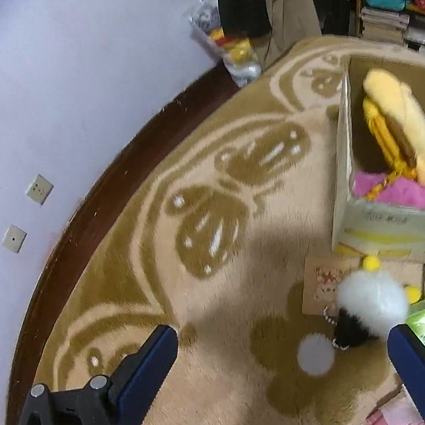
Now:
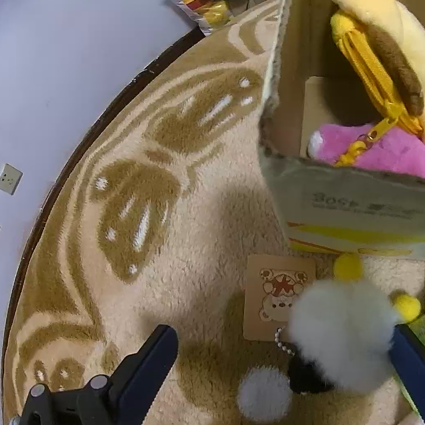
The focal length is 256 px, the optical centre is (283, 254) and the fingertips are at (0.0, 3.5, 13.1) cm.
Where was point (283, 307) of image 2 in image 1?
[329, 291]
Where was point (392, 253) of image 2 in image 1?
[399, 254]
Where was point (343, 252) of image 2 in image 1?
[368, 255]
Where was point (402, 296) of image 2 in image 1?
[407, 286]
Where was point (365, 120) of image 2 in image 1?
[380, 168]
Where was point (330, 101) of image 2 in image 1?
[356, 151]
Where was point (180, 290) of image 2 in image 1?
[254, 281]
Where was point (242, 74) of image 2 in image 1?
[291, 127]
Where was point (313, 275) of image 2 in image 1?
[348, 271]
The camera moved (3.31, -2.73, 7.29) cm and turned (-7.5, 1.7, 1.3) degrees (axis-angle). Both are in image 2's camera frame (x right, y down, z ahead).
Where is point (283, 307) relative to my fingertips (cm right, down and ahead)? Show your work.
In image 1: (329, 291)
Lens distortion: small
Without the rotation = (329, 291) rotated by (7.5, -1.7, -1.3) degrees = (321, 256)
Disparity in y = 256 - 307 = -51 px
Pixels from centre = 256 - 254 = 2 px
Depth = (focal length * move down - pixels from centre * move ahead) / disparity = (256 * (-2.73) - 2 * 7.29) / (-51) = (-698.88 - 14.58) / (-51) = -713.46 / (-51) = 14.0 cm
Right of the camera = (x - centre x) * depth / focal length = (283 - 283) * 14.0 / 256 = 0.0 cm
Down from the camera = (y - centre y) * depth / focal length = (307 - 254) * 14.0 / 256 = 2.9 cm
Offset = (right, down, depth) - fingertips = (0.0, 2.9, 14.0) - (0.0, 3.5, 13.1) = (0.0, -0.6, 0.9) cm
Between the fingers? maybe
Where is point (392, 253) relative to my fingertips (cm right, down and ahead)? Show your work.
In image 1: (399, 254)
Lens distortion: significant, but it mostly cancels in the depth
Without the rotation = (399, 254) rotated by (7.5, -1.7, -1.3) degrees = (391, 218)
Disparity in y = 218 - 253 = -35 px
Pixels from centre = 218 - 254 = -36 px
Depth = (focal length * move down - pixels from centre * move ahead) / disparity = (256 * (-2.73) - (-36) * 7.29) / (-35) = (-698.88 - (-262.44)) / (-35) = -436.44 / (-35) = 12.5 cm
Right of the camera ~ 5.7 cm
Down from the camera ~ 0.0 cm
Offset = (right, down, depth) - fingertips = (5.7, 0.0, 12.5) - (0.0, 3.5, 13.1) = (5.7, -3.5, -0.6) cm
Between the fingers? no
